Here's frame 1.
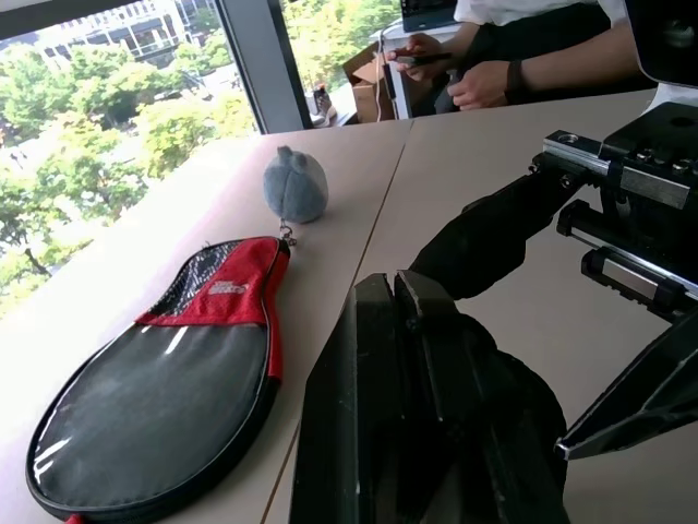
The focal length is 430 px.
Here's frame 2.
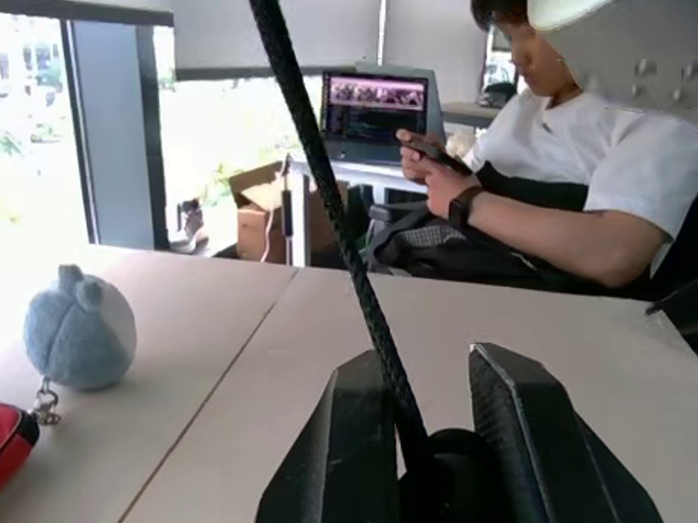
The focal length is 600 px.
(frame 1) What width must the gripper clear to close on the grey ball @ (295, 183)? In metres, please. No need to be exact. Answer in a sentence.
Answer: The width across the grey ball @ (295, 183) works out to 0.07 m.
